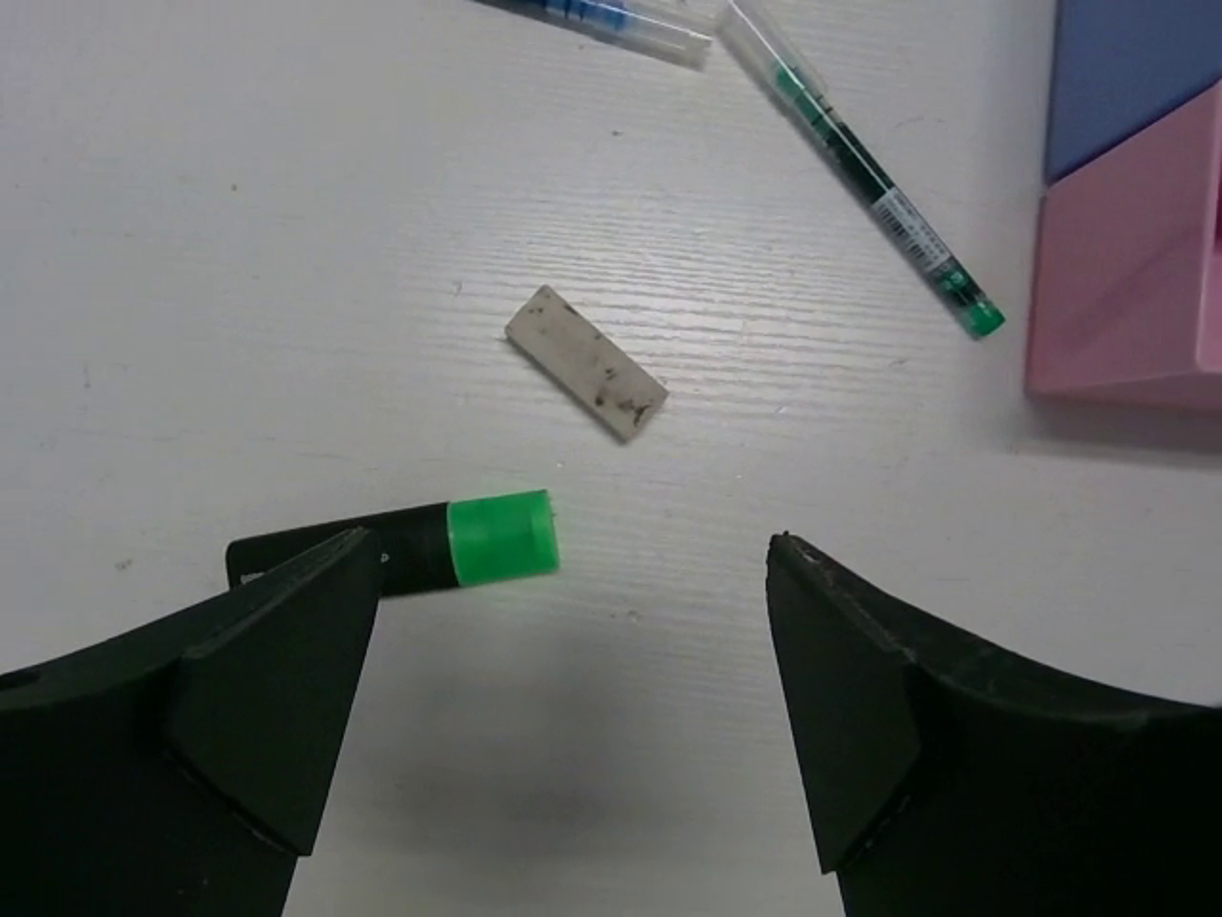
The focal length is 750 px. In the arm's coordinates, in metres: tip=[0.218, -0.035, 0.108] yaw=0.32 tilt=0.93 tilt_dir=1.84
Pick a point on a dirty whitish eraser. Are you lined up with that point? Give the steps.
Dirty whitish eraser: at (548, 333)
Spot straight below the gripper: (564, 527)
Gap right in the image ≈ -0.005 m
Gap up in the image ≈ 0.062 m
Image right, in the arm's axes = (cos(yaw), sin(yaw)) = (cos(0.32), sin(0.32)) = (0.949, 0.315)
Image up, in the arm's axes = (-sin(yaw), cos(yaw)) = (-0.315, 0.949)
Move = gap right * image right + gap up * image up = -0.005 * (0.949, 0.315) + 0.062 * (-0.315, 0.949) = (-0.024, 0.057) m
Goal = tip + move = (0.218, -0.035) + (-0.024, 0.057) = (0.194, 0.022) m
Length of the move = sqrt((-0.024)^2 + 0.057^2) = 0.062 m
Lined up (within 0.02 m)? 0.062 >= 0.02, so no
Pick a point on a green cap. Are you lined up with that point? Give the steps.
Green cap: at (503, 535)
Spot straight below the gripper: (564, 527)
Gap right in the image ≈ -0.020 m
Gap up in the image ≈ -0.002 m
Image right, in the arm's axes = (cos(yaw), sin(yaw)) = (cos(0.32), sin(0.32)) = (0.949, 0.315)
Image up, in the arm's axes = (-sin(yaw), cos(yaw)) = (-0.315, 0.949)
Move = gap right * image right + gap up * image up = -0.020 * (0.949, 0.315) + (-0.002) * (-0.315, 0.949) = (-0.018, -0.008) m
Goal = tip + move = (0.218, -0.035) + (-0.018, -0.008) = (0.200, -0.043) m
Length of the move = sqrt((-0.018)^2 + (-0.008)^2) = 0.01970 m
Lined up (within 0.02 m)? 0.01970 < 0.02, so yes
